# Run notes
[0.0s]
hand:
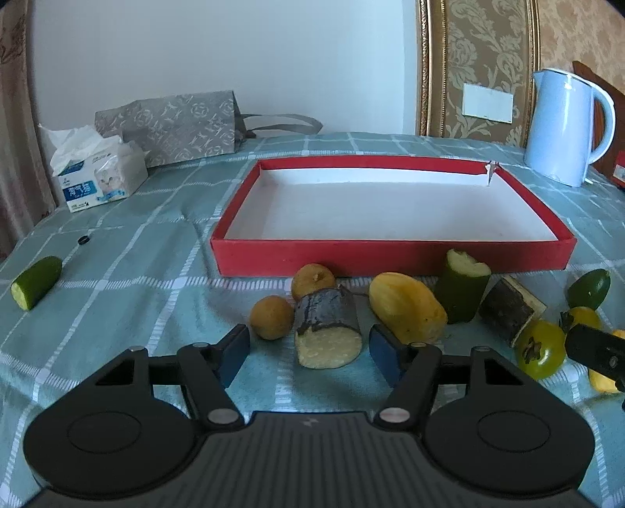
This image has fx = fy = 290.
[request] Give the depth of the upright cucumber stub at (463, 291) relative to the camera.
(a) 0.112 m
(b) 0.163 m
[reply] (b)
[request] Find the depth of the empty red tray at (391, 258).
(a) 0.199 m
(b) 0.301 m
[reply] (a)
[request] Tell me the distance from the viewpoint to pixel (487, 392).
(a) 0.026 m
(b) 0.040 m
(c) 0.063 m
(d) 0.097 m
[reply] (c)
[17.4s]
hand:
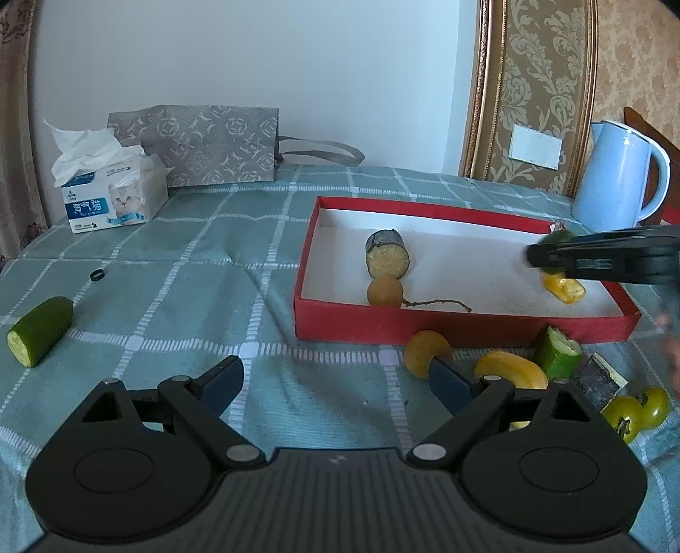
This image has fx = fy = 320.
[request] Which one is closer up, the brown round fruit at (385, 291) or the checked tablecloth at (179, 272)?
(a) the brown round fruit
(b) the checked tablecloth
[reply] (a)
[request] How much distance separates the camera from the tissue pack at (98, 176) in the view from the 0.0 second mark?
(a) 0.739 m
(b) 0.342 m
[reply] (b)
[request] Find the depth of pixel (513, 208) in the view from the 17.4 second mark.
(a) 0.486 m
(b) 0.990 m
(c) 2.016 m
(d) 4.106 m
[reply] (a)
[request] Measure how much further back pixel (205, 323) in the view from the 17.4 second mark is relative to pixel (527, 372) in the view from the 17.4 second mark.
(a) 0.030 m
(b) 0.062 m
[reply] (b)
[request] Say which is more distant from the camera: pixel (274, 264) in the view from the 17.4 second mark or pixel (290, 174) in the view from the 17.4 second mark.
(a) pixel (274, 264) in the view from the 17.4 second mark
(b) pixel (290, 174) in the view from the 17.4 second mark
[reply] (b)
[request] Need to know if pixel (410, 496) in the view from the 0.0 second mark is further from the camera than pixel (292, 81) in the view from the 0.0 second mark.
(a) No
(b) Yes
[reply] (a)
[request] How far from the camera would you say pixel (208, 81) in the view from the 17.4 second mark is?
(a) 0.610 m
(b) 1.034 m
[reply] (a)
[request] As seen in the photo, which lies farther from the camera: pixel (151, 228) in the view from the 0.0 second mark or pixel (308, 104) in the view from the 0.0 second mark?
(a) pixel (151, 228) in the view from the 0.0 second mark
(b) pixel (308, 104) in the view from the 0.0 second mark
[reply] (b)
